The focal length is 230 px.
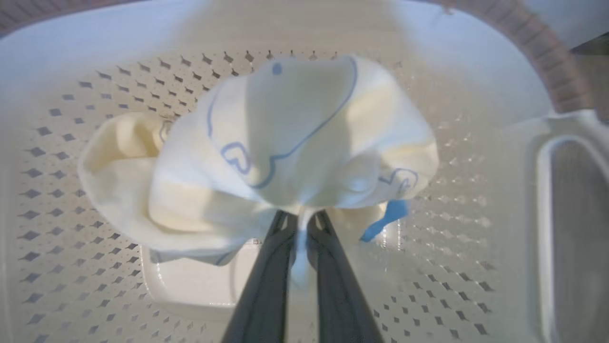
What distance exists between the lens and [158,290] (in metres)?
0.221

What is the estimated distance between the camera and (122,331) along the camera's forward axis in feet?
0.571

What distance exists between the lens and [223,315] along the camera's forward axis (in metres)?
0.210

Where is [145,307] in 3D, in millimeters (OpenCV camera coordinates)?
(-143, 126, 202)

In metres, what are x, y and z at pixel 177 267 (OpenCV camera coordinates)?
(-0.125, 0.098, 0.225)

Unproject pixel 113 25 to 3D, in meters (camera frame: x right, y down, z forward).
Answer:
(-0.094, -0.070, 0.109)

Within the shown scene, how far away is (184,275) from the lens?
224 mm

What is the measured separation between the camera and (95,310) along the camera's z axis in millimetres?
178

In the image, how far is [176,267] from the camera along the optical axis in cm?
22.5

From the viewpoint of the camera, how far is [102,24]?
0.107 meters

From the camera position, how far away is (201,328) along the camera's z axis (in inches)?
7.57

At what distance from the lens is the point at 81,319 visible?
0.548 feet
